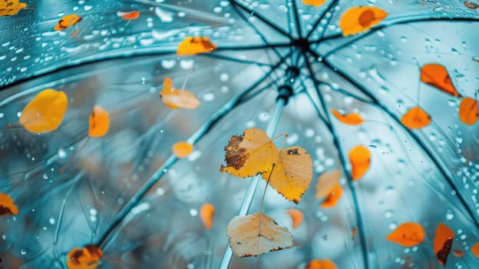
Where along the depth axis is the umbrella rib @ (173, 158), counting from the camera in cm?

74.6 cm.

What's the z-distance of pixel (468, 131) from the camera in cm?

78.4 cm.

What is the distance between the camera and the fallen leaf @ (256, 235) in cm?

73.3 cm.

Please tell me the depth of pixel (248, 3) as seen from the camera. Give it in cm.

80.4 cm.

